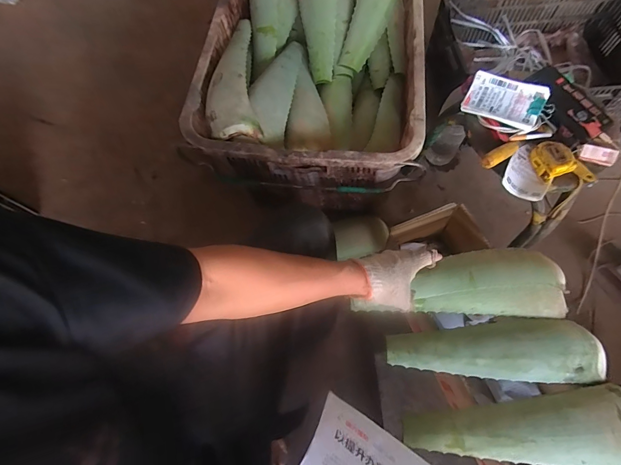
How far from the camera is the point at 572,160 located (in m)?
0.558

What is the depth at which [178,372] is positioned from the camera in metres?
0.423

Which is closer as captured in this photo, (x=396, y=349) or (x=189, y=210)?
(x=396, y=349)

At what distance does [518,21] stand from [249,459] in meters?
1.359

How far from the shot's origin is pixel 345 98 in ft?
2.594

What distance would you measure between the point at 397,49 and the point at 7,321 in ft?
2.939

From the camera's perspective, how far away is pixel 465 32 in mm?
1042

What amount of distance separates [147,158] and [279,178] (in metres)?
0.542

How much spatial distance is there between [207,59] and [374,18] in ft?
1.371

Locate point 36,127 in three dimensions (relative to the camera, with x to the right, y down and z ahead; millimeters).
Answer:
(-890, -348, 1162)

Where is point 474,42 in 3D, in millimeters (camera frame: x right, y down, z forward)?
(563, -654, 1073)

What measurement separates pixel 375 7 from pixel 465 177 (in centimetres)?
53.1

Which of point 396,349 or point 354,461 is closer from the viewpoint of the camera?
point 354,461

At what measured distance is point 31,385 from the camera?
207mm

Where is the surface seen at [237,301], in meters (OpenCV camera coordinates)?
(-0.080, 0.076, 0.391)

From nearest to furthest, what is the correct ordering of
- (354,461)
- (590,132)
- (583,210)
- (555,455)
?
(354,461) < (555,455) < (590,132) < (583,210)

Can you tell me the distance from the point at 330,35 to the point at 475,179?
0.575 metres

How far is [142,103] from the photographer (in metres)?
1.258

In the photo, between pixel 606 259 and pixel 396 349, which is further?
pixel 606 259

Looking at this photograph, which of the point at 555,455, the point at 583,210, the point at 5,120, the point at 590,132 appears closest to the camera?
the point at 555,455

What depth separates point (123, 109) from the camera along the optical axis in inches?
48.97

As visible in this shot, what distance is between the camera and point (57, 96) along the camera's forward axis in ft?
4.182

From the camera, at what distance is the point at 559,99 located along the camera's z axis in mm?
584
